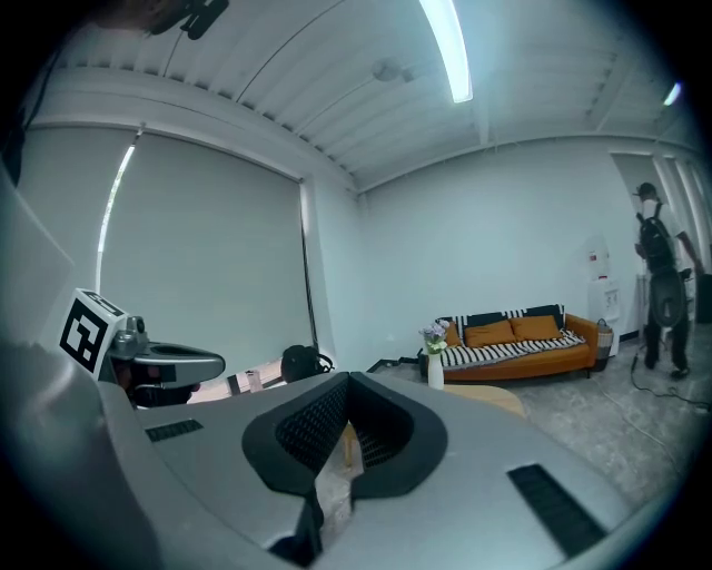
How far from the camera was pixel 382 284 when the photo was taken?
2390 millimetres

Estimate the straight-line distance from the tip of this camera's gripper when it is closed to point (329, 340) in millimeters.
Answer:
1648

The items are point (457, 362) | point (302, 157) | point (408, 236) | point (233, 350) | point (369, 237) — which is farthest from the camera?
point (369, 237)

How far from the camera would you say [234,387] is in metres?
1.024

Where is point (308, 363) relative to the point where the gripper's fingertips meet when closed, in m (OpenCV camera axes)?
(-0.342, 0.536, 1.170)

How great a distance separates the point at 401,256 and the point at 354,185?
1282mm

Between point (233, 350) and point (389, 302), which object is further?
point (389, 302)

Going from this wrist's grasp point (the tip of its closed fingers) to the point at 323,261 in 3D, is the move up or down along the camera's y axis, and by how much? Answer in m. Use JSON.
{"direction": "up", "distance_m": 0.352}

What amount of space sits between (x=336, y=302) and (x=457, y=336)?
4.524 ft

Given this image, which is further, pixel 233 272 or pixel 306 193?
pixel 306 193

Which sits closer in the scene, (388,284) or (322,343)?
(322,343)

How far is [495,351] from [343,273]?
174.5cm

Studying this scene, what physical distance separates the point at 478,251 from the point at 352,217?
5.542 feet

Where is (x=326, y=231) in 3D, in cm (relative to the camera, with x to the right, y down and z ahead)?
(-28.1, -65.4, 178.0)

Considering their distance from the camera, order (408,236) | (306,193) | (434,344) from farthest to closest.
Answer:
(408,236) > (306,193) > (434,344)

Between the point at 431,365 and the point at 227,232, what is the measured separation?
1739mm

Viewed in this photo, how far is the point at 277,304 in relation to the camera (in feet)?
4.801

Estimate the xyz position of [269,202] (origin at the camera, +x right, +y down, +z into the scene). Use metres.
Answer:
(-0.824, -0.888, 1.479)

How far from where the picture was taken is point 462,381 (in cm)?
131.5

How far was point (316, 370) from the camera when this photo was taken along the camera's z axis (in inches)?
51.37

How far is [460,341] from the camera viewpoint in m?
1.572

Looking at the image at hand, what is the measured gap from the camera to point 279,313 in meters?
1.474

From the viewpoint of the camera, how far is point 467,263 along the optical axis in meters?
1.743

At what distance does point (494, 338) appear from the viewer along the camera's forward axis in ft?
4.372

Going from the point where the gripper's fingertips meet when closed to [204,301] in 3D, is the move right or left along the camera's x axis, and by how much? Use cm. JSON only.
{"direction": "left", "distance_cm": 103.0}

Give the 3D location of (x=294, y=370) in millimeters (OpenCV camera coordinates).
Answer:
(-473, 652, 1267)

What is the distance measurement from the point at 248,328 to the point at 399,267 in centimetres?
190.3
